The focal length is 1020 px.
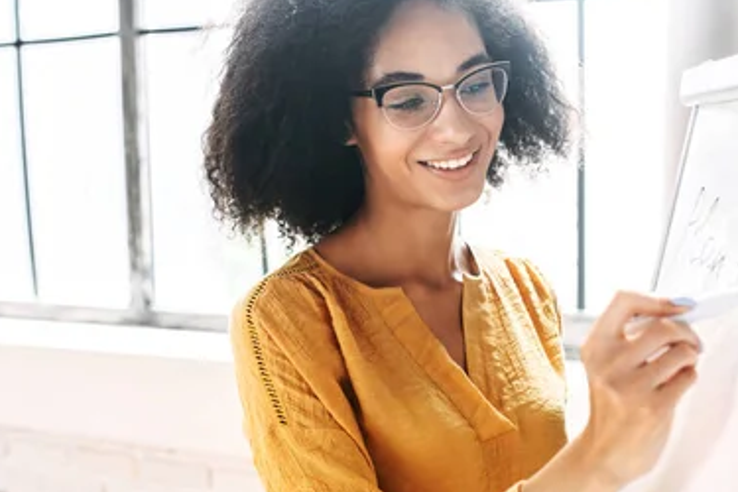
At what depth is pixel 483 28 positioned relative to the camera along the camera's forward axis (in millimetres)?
1296

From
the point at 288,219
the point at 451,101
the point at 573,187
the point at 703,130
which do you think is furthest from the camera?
the point at 573,187

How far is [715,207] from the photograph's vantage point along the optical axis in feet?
2.87

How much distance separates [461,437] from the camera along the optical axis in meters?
1.09

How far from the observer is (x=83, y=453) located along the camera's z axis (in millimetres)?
2300

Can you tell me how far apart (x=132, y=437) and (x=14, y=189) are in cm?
93

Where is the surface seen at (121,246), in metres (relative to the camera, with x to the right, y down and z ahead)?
(-0.63, 0.00, 2.62)

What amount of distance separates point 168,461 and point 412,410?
1.24 meters

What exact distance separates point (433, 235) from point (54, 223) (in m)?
1.72

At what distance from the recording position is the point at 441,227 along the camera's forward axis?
1.27 m

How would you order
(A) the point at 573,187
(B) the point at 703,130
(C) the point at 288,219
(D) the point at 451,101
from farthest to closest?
(A) the point at 573,187, (C) the point at 288,219, (D) the point at 451,101, (B) the point at 703,130

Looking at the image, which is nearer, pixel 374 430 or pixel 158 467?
pixel 374 430

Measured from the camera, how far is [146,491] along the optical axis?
7.28 ft

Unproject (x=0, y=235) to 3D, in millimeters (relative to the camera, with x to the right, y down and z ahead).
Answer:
(-1008, -29, 2799)

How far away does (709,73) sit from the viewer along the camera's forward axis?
0.90 meters

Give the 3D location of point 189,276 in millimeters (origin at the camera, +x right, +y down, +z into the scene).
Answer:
(-446, 76, 2544)

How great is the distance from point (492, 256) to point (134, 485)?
1.22 m

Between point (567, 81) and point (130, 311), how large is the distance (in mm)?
1417

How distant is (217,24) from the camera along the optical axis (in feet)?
4.29

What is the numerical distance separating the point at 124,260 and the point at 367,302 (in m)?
1.59

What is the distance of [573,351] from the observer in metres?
1.99

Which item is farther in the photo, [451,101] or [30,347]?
[30,347]

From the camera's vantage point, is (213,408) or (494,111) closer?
(494,111)
